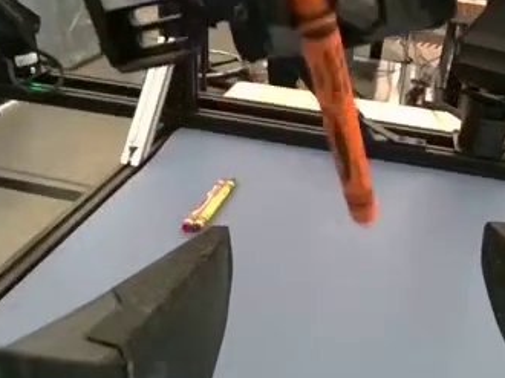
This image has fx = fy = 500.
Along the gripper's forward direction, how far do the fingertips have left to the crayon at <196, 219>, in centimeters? Close to 29 cm.
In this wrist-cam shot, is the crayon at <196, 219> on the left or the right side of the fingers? Hmm, left.
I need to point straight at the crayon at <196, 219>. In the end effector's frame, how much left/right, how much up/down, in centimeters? The gripper should go 11 cm left and 13 cm down.
